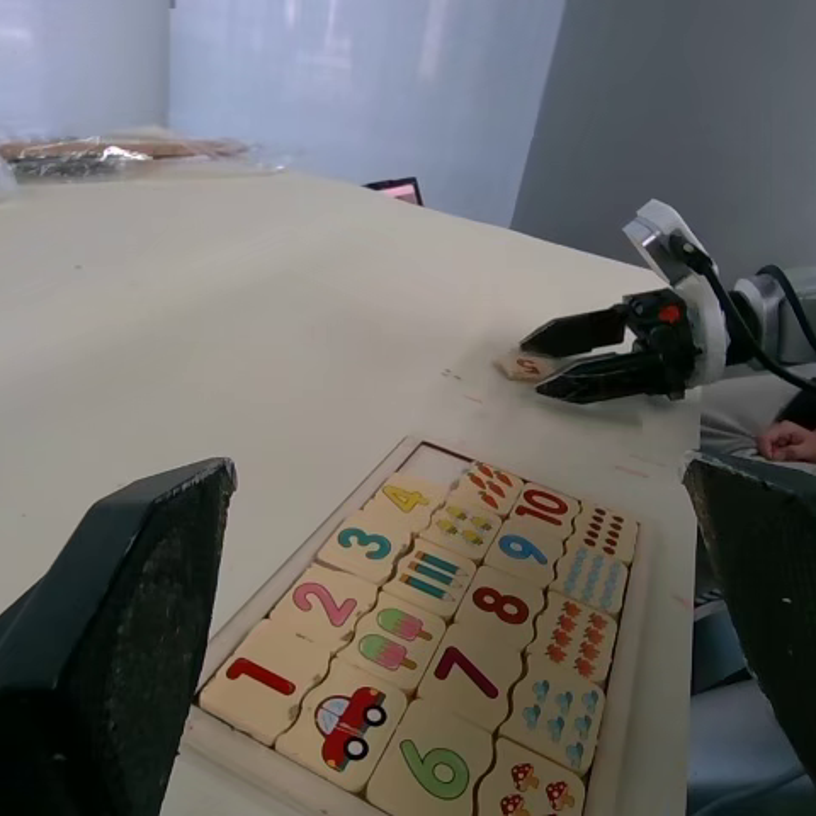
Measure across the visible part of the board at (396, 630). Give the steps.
Actual size ≈ 14.5 cm
Edges: (238, 612), (638, 658)
Apparent size = sqrt((638 - 238)^2 + (658 - 612)^2) = 403 px
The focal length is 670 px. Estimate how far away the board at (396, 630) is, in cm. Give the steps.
Depth = focal length * actual size / apparent size = 670 * 14.5 / 403 = 24.1 cm
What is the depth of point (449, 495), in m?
0.309
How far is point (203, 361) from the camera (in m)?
0.383
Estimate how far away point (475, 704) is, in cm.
21.1
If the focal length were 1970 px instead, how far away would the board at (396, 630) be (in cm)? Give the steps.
Depth = focal length * actual size / apparent size = 1970 * 14.5 / 403 = 70.9 cm
